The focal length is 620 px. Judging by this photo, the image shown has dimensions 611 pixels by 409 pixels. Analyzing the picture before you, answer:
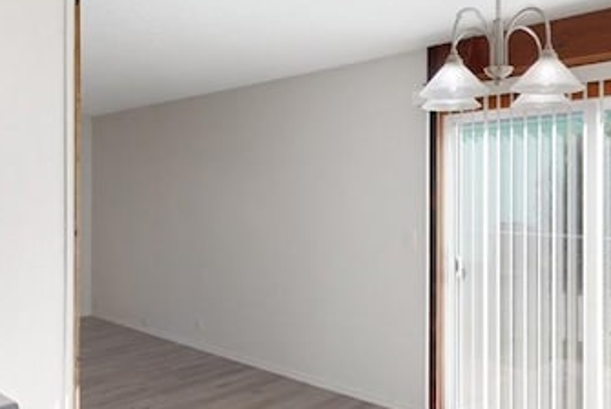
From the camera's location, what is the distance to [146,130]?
23.7ft

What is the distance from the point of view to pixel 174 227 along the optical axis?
6743 millimetres

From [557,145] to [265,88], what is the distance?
9.44 feet

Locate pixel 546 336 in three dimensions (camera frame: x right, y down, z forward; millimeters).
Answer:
(1361, 743, 3330)

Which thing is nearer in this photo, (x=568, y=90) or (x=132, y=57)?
(x=568, y=90)

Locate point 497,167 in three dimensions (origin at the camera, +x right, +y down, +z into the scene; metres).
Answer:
(1.13, -0.22, 3.62)

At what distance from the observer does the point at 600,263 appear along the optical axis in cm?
309

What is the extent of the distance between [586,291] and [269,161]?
3.09 metres

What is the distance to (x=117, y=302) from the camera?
770 centimetres

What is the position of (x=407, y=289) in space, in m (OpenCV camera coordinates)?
(0.71, 0.59, 4.25)

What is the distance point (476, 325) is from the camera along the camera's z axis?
375 centimetres

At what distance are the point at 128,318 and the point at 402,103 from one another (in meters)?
4.63

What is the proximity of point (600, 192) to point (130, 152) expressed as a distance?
5.64 m

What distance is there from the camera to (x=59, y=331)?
2.47 m

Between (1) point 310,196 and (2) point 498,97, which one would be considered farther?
(1) point 310,196

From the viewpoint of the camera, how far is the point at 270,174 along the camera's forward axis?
18.1 feet

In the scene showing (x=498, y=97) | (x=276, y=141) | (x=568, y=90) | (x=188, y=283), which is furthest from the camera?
(x=188, y=283)

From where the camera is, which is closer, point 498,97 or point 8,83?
point 8,83

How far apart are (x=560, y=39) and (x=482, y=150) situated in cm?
75

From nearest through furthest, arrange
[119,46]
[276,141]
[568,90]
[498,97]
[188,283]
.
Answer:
[568,90], [498,97], [119,46], [276,141], [188,283]

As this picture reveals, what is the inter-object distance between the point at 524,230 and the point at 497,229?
20 centimetres

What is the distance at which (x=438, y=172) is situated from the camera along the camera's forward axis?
13.2 ft

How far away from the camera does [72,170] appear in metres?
2.53
